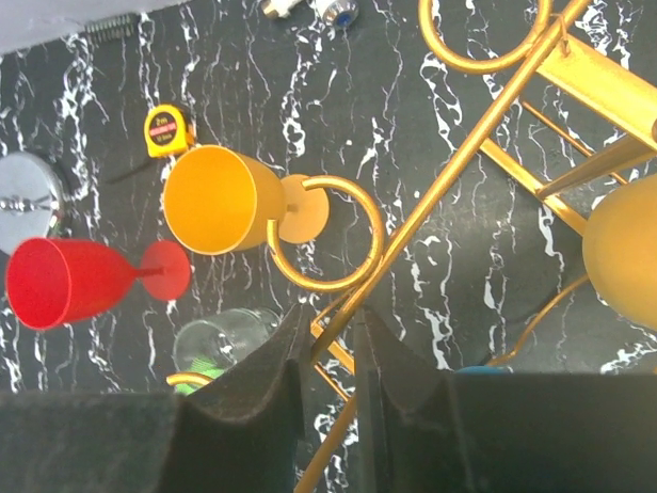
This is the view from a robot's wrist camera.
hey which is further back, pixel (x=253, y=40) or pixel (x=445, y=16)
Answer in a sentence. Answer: My answer is pixel (x=253, y=40).
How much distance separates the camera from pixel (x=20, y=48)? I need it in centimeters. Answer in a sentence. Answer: It's roughly 64.4 centimetres from the lens.
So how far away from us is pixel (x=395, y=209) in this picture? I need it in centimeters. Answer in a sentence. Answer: I'd say 47.2 centimetres.
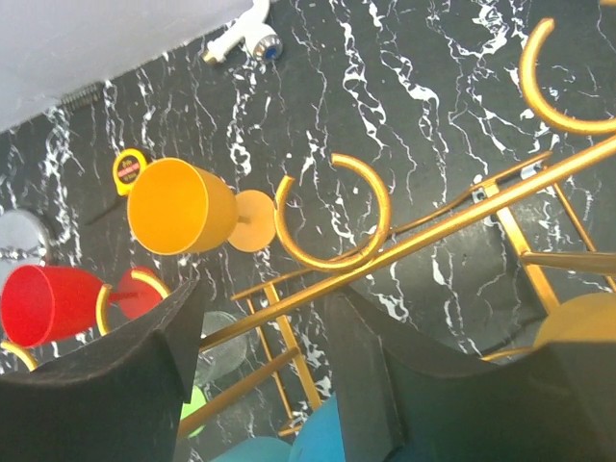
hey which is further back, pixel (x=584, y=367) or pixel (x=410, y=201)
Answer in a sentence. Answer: My answer is pixel (x=410, y=201).
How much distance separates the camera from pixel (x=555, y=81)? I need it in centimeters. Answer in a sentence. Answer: It's roughly 41.6 centimetres from the lens.
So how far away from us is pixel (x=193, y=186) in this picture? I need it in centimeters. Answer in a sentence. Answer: I'd say 39.6 centimetres.
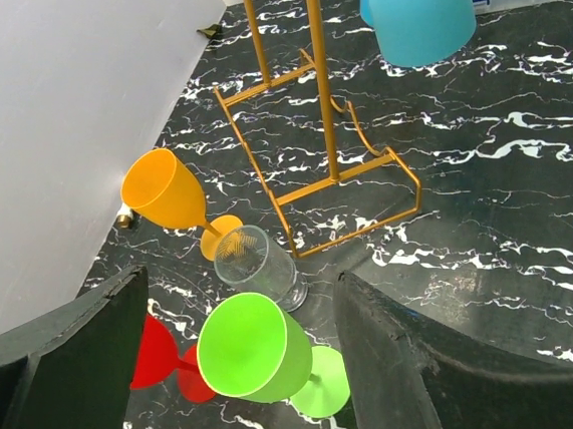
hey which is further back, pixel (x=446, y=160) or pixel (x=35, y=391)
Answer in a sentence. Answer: My answer is pixel (x=446, y=160).
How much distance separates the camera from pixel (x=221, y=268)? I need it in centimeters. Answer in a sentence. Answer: It's roughly 46.3 centimetres from the lens.
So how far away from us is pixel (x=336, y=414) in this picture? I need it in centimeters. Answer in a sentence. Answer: I'd say 44.4 centimetres.
